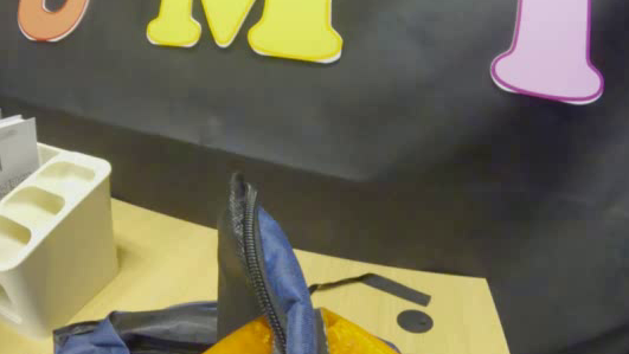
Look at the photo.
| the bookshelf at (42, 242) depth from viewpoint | 33 centimeters |
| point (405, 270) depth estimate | 65 centimeters |
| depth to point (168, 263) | 58 centimeters |
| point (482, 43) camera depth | 45 centimeters |
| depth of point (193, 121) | 62 centimeters |
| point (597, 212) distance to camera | 48 centimeters |
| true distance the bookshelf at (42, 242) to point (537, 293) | 72 centimeters |
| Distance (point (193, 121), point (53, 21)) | 47 centimeters |
